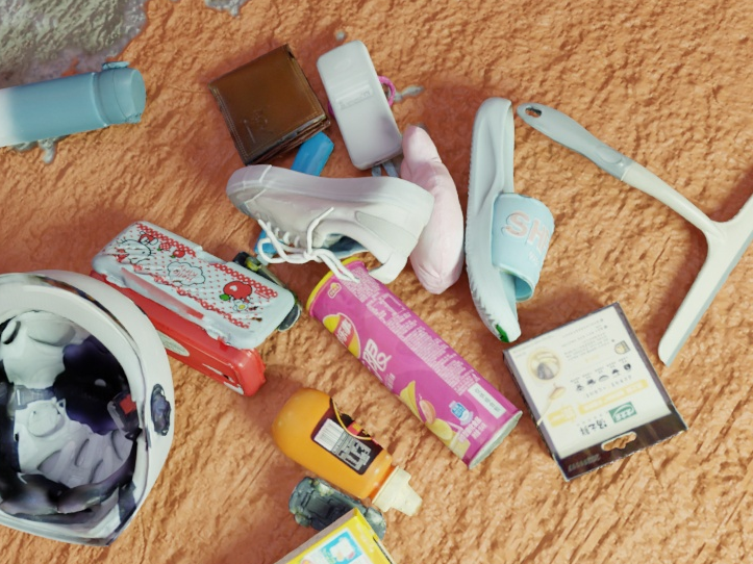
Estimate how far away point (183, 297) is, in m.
0.884
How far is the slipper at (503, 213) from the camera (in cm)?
88.1
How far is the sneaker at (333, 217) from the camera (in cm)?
87.4
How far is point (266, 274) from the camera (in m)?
0.921
